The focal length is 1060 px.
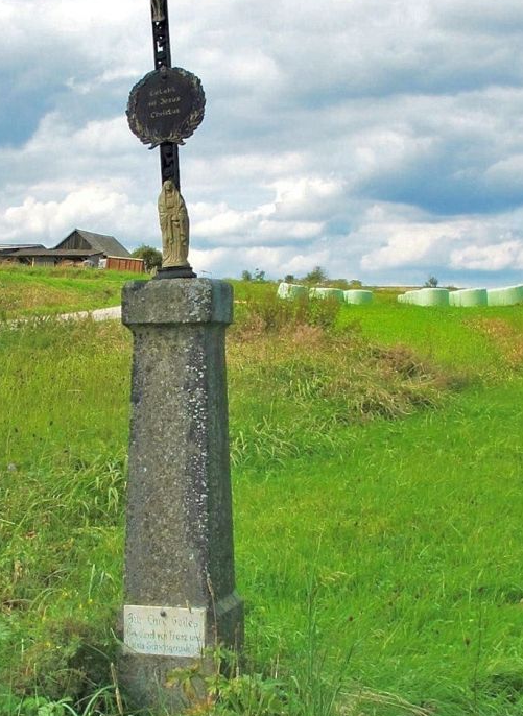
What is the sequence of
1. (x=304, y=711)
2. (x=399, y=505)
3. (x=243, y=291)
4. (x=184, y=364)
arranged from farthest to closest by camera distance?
(x=243, y=291) → (x=399, y=505) → (x=184, y=364) → (x=304, y=711)

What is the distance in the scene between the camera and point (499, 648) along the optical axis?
5.21m

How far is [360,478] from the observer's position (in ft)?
31.0

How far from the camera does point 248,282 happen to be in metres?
23.7

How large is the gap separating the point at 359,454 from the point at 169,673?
6.79 meters

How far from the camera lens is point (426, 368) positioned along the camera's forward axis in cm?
1519

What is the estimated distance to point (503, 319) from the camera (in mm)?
24637

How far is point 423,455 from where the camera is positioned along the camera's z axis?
10.6 meters

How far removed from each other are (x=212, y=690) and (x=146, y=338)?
144 centimetres

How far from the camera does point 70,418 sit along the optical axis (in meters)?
10.9

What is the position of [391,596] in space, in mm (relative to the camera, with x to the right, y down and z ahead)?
(707, 1314, 5990)

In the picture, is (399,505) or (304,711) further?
(399,505)

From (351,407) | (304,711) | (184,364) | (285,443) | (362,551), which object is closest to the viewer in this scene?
(304,711)

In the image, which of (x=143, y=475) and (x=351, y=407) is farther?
(x=351, y=407)

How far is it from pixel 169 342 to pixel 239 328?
1335cm

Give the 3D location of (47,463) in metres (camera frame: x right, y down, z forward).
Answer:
(-1.78, 0.88, 8.71)

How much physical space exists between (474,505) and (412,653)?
3529 millimetres

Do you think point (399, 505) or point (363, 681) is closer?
point (363, 681)

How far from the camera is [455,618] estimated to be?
18.9 feet

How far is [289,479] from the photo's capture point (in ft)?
31.2

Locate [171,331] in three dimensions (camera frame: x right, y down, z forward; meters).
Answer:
(-0.37, -0.11, 4.29)

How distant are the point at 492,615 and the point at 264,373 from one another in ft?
26.8

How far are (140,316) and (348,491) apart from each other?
192 inches
